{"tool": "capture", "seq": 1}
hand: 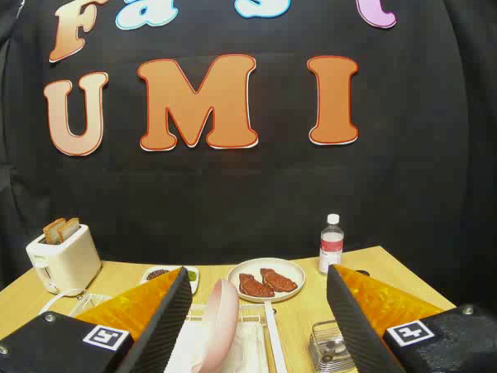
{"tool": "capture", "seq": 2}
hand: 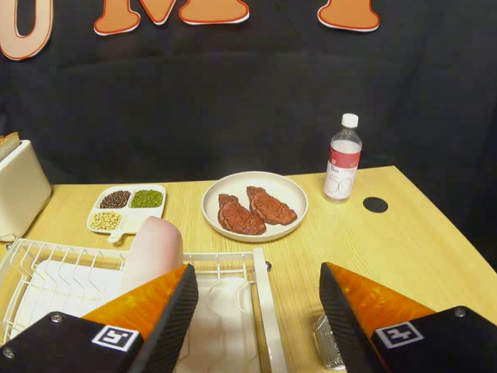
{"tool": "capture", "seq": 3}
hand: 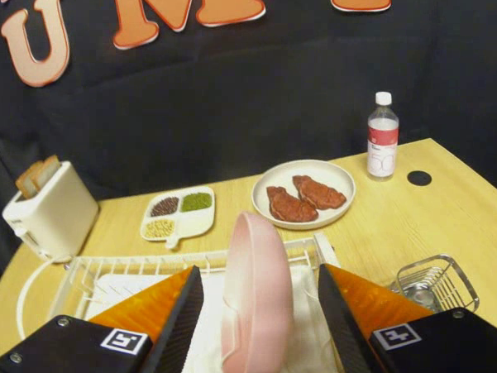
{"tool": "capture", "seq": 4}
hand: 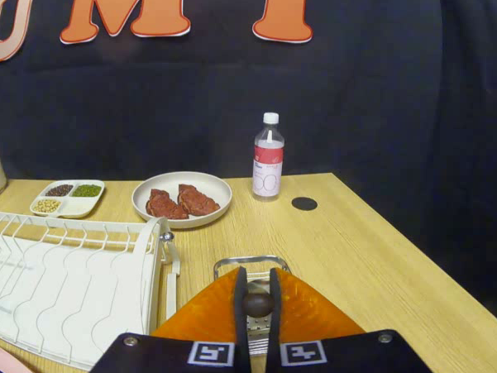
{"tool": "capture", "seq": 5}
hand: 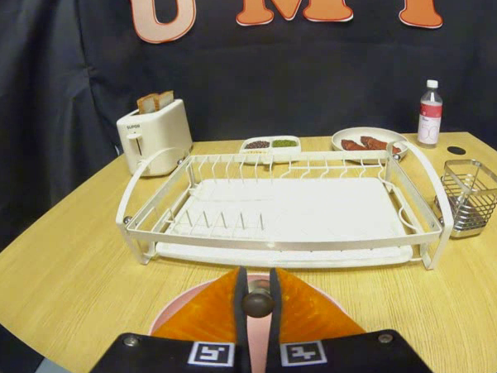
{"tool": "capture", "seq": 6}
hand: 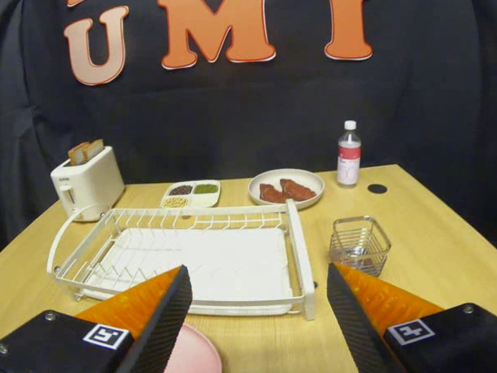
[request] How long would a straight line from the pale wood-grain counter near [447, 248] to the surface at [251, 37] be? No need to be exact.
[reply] roughly 77 cm
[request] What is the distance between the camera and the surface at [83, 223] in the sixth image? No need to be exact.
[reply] roughly 61 cm
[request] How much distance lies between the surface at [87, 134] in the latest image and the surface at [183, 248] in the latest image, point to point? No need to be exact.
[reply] roughly 67 cm
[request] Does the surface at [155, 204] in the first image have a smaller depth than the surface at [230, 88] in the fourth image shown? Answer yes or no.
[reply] no
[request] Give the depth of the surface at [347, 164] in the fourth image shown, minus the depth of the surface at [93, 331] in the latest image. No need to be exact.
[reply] 68 cm
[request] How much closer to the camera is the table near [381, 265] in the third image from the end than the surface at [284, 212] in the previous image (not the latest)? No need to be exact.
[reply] 10 cm
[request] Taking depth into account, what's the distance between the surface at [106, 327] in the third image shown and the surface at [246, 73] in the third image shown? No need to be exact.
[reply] roughly 57 cm
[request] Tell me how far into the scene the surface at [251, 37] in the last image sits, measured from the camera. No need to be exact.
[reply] roughly 66 cm
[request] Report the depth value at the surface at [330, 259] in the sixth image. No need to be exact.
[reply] roughly 43 cm
